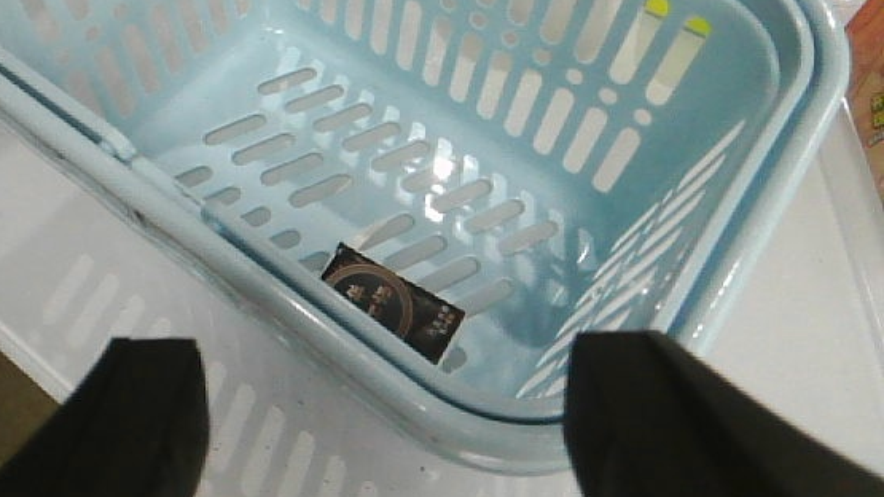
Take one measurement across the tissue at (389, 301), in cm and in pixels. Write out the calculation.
Real size: about 7.0 cm
Edges: (329, 265), (451, 339)
Size in pixels = sqrt((451 - 329)^2 + (339 - 265)^2) = 143 px
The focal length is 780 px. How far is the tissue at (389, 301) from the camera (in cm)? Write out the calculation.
Distance from the camera = focal length * real size / size in pixels = 780 * 7.0 / 143 = 38.2 cm
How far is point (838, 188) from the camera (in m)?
0.468
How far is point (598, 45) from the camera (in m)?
0.363
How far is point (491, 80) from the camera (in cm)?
42.3
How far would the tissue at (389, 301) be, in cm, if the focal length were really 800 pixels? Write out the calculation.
Distance from the camera = focal length * real size / size in pixels = 800 * 7.0 / 143 = 39.2 cm
